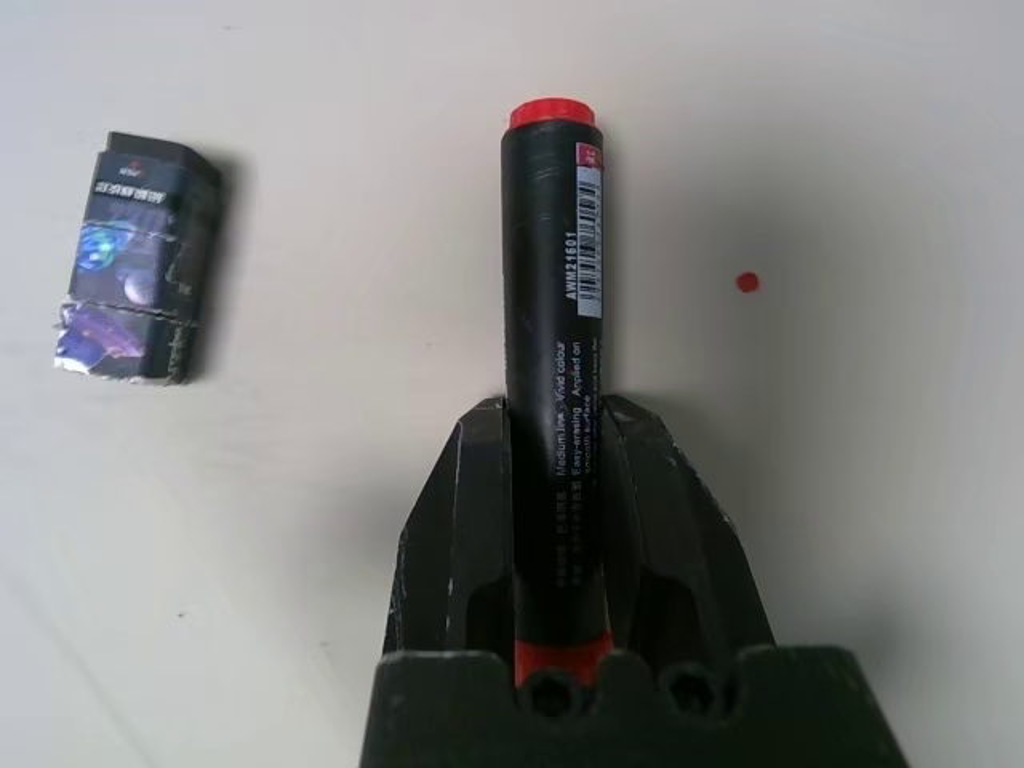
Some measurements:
### Tell me the actual length of the block.
A. 4 cm
B. 31 cm
C. 16 cm
D. 8 cm
A

### Give the depth of the red marker relative to the camera.
A. 3 cm
B. 11 cm
C. 5 cm
D. 1 cm
B

### How far is the block from where the picture was taken?
A. 5 cm
B. 11 cm
B

